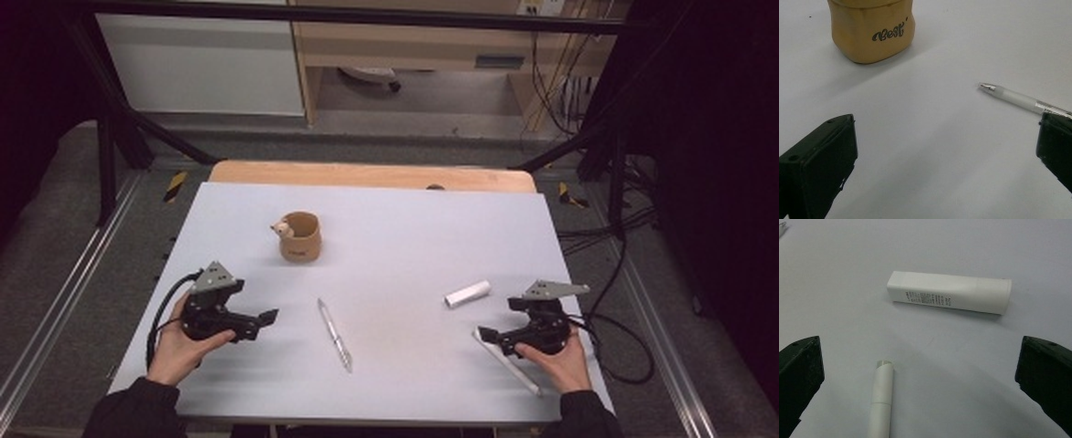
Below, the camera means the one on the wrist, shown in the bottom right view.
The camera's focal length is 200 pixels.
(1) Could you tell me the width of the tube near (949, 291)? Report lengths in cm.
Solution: 2.4
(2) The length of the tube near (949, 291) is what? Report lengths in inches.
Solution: 3.4
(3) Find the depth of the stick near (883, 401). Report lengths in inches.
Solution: 4.8
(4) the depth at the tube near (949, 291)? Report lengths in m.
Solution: 0.140
